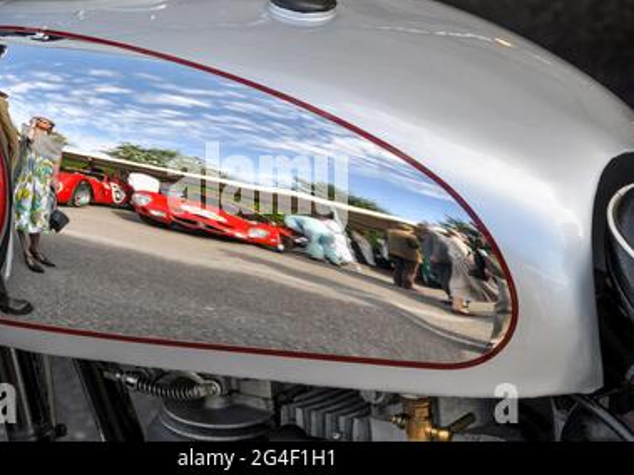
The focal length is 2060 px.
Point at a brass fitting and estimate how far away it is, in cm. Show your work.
Pixel: (425, 422)
Edges: (393, 415), (465, 429)
Size in the image = sqrt((465 - 393)**2 + (429 - 415)**2) = 73 px
Real size ~ 4.2 cm
Distance = focal length * real size / size in the image = 2060 * 4.2 / 73 = 118.5 cm
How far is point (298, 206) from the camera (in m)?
1.121
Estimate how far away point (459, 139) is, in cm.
111.8
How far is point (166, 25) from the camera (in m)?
1.178
